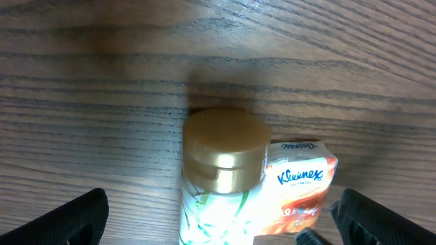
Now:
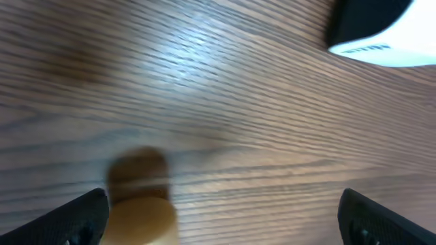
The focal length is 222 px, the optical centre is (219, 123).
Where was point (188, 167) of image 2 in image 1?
[281, 80]
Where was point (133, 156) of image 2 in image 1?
[222, 57]
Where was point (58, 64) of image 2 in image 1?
out of view
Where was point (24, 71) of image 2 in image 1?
out of view
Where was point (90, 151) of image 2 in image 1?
[176, 43]
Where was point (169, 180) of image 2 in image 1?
[257, 95]
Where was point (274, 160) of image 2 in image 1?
[384, 89]
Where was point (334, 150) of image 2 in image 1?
out of view
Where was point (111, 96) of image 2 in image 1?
out of view
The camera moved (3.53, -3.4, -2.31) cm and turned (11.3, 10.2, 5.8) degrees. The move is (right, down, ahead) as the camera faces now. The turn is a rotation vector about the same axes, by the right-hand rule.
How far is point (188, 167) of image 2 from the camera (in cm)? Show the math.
Same point in image 1: (281, 80)
Lens distortion: small
Without the rotation = (281, 80) rotated by (-11.3, -10.2, -5.8) degrees = (237, 121)
Parallax in x = 237 - 188 = 49 px
Pixels from centre = 237 - 219 = 18 px
Depth = (focal length * move right - pixels from centre * move ahead) / parallax = (222 * 3.53 - 18 * (-2.31)) / 49 = (783.66 - (-41.58)) / 49 = 825.24 / 49 = 16.8 cm
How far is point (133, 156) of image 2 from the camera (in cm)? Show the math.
Same point in image 1: (222, 57)
Lens distortion: small
Without the rotation = (222, 57) rotated by (-11.3, -10.2, -5.8) degrees = (178, 104)
Parallax in y = 104 - 156 = -52 px
Pixels from centre = 104 - 123 = -19 px
Depth = (focal length * move down - pixels from centre * move ahead) / parallax = (222 * (-3.4) - (-19) * (-2.31)) / (-52) = (-754.8 - 43.89) / (-52) = -798.69 / (-52) = 15.4 cm
